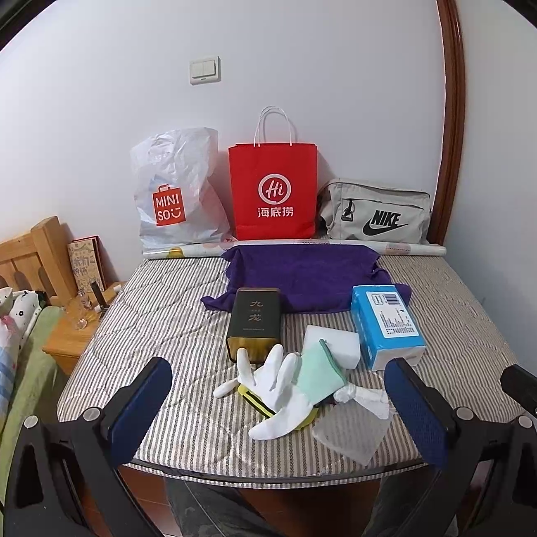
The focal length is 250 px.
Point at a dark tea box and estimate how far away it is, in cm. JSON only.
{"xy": [257, 321], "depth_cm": 37.9}
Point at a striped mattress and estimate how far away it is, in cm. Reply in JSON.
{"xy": [447, 325], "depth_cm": 45.0}
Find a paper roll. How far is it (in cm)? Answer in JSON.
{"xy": [412, 248], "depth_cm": 66.4}
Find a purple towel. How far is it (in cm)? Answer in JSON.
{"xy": [304, 276], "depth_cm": 57.9}
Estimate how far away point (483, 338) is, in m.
0.412
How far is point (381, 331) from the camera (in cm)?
36.7
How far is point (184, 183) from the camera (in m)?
0.559
